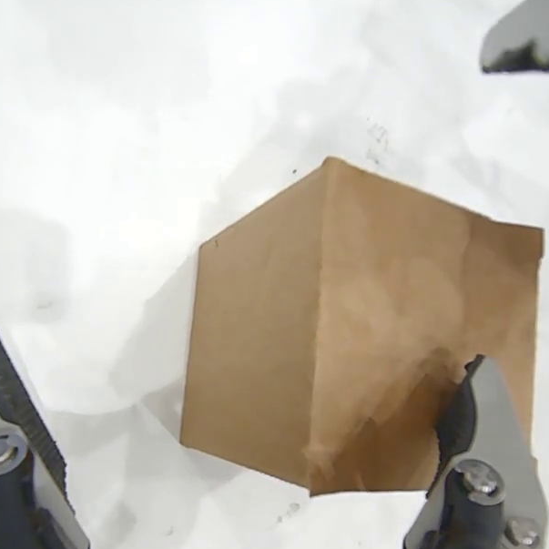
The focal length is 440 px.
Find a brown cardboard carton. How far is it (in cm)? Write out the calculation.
Location: (345, 307)
Opposite edges: (349, 490), (381, 177)
Size in pixels = sqrt((381 - 349)^2 + (490 - 177)^2) = 315 px
Physical size ≈ 7.7 cm
Distance from the camera = focal length * physical size / size in pixels = 440 * 7.7 / 315 = 10.8 cm
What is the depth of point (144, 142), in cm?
16.7
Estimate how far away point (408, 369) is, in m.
0.111
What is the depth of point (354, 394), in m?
0.102
